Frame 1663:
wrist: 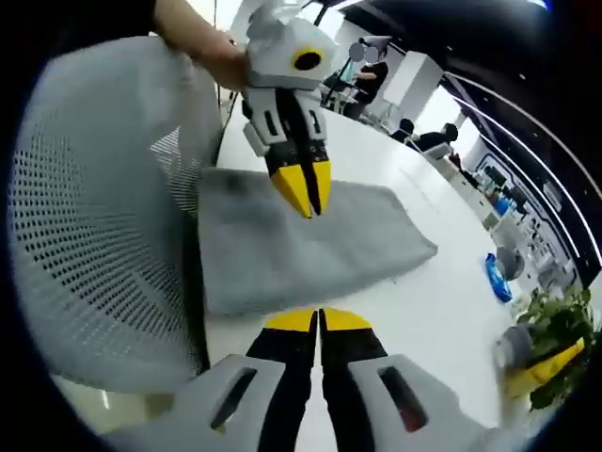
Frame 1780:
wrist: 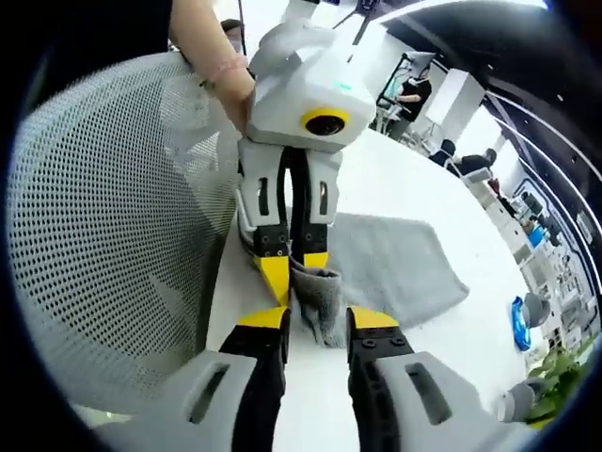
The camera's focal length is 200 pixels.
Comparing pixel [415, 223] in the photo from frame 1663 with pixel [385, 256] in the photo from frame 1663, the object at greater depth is pixel [415, 223] in the photo from frame 1663.
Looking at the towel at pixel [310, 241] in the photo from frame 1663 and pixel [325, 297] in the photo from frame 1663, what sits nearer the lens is pixel [325, 297] in the photo from frame 1663.
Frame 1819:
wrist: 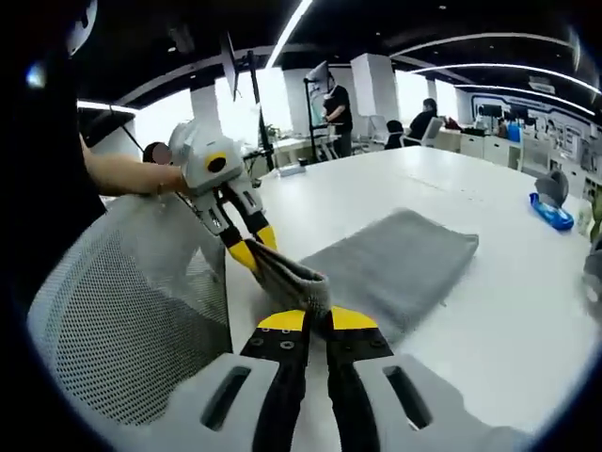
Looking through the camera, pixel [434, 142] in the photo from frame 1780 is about 106.1 inches away.
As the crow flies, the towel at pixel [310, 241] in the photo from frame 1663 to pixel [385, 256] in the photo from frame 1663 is 4.3 inches.
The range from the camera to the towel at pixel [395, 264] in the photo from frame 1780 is 10.6 inches.
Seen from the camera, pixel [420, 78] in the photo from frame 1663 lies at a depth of 118.3 inches.
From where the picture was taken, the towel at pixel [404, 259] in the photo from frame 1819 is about 10.6 inches away.
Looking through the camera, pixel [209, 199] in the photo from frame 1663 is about 7.8 inches away.
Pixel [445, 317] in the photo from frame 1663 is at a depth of 9.0 inches.
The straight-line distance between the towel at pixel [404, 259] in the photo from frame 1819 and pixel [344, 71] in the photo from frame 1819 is 206.5 inches.
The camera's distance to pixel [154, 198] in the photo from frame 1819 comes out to 10.6 inches.
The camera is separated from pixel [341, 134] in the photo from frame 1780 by 4.7 inches.
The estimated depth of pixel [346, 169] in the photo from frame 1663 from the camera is 16.2 inches.
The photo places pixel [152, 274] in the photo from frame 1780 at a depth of 4.3 inches.
